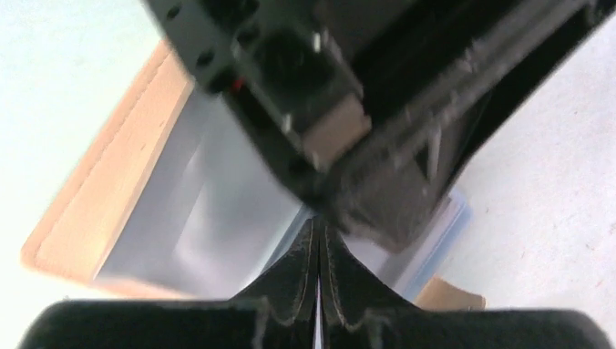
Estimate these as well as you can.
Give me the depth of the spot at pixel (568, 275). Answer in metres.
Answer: The spot at pixel (568, 275) has a depth from the camera of 0.273 metres.
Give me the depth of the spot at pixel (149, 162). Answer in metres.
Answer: The spot at pixel (149, 162) has a depth from the camera of 0.131 metres.
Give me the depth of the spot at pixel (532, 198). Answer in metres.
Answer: The spot at pixel (532, 198) has a depth from the camera of 0.227 metres.
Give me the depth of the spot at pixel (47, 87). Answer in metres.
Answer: The spot at pixel (47, 87) has a depth from the camera of 0.114 metres.
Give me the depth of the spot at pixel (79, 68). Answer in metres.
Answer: The spot at pixel (79, 68) has a depth from the camera of 0.116 metres.
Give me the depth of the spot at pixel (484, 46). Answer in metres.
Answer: The spot at pixel (484, 46) has a depth from the camera of 0.055 metres.
